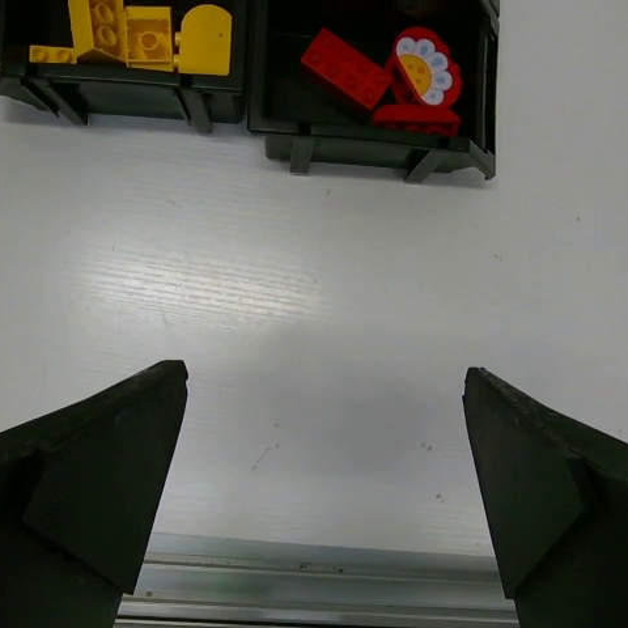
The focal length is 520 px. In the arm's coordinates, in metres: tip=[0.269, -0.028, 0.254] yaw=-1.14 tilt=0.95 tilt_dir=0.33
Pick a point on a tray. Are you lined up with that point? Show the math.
Tray: pixel (369, 151)
Where the gripper would land if lowered straight down: (292, 360)
Offset right in the image ≈ 0.048 m
Offset up in the image ≈ 0.146 m
Image right, in the arm's axes = (cos(yaw), sin(yaw)) = (cos(-1.14), sin(-1.14)) = (0.418, -0.909)
Image up, in the arm's axes = (-sin(yaw), cos(yaw)) = (0.909, 0.418)
Move = offset right × image right + offset up × image up = 0.048 × (0.418, -0.909) + 0.146 × (0.909, 0.418) = (0.153, 0.017) m
Goal = tip + move = (0.269, -0.028) + (0.153, 0.017) = (0.422, -0.011) m
Distance to move = √(0.153² + 0.017²) = 0.154 m
Lined up (within 0.02 m)? 0.154 ≥ 0.02, so no
